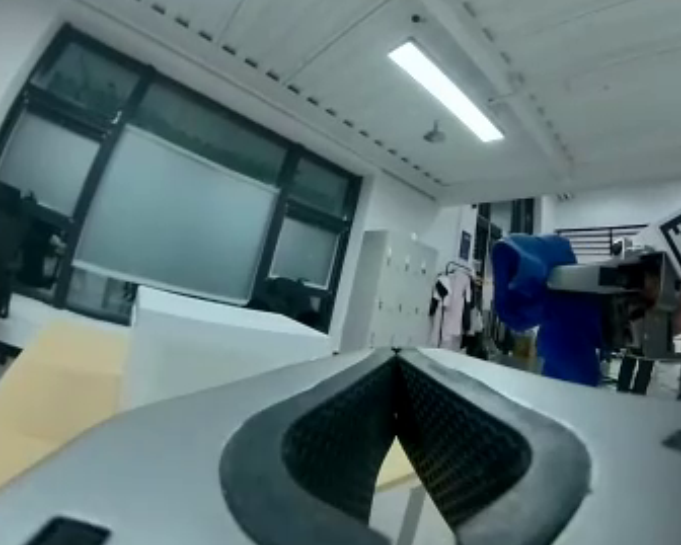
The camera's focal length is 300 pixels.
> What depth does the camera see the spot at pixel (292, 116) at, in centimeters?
282.6 cm
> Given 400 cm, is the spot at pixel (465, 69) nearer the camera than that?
yes
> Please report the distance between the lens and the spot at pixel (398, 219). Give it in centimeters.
389.7 cm
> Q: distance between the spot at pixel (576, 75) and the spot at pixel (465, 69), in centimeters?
87.1 cm
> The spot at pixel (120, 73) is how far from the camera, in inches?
88.7 in
